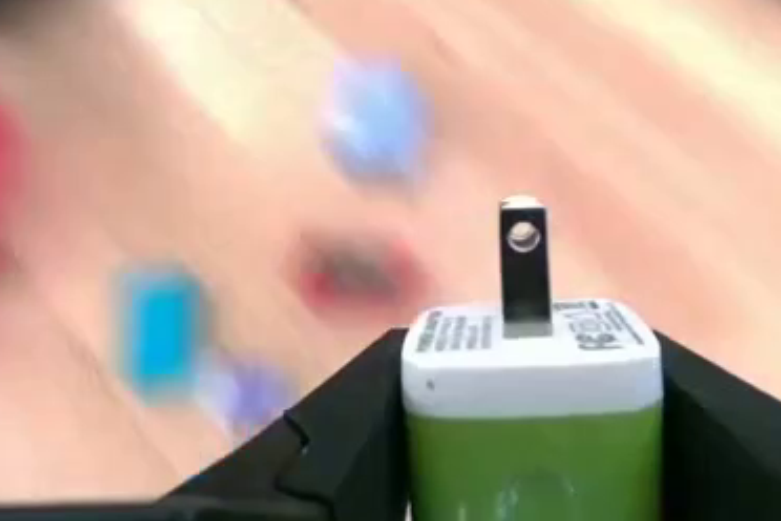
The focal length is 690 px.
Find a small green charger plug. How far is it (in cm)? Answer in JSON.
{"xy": [532, 482], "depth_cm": 8.0}
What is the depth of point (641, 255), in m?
0.386
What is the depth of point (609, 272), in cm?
38.3
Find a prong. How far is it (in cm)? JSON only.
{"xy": [521, 259], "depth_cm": 9.3}
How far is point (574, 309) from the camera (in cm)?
10.0
